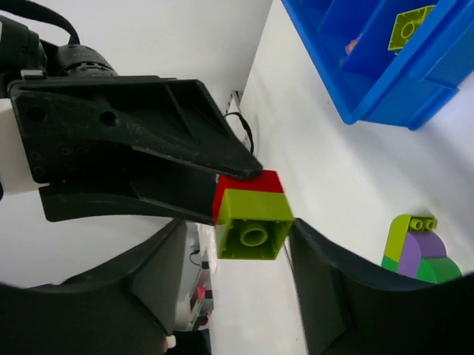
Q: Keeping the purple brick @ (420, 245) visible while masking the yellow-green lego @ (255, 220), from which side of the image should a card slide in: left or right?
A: left
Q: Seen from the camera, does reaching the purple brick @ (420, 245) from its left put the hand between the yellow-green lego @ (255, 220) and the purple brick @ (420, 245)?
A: yes
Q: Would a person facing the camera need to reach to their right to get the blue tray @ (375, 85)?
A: no
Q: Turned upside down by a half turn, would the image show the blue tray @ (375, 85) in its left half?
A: yes
